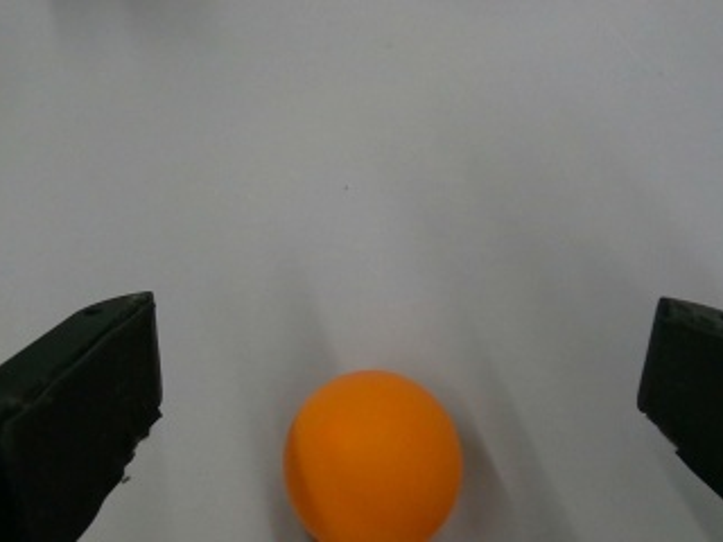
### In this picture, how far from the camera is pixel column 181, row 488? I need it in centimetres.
13.2

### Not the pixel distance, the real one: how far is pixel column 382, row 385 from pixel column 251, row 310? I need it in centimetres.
6.2

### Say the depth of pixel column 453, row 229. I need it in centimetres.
16.1

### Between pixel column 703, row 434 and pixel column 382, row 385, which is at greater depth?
pixel column 382, row 385

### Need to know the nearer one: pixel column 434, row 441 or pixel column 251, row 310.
pixel column 434, row 441

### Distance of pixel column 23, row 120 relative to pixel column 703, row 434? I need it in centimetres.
24.6

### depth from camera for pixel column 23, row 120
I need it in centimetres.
20.0

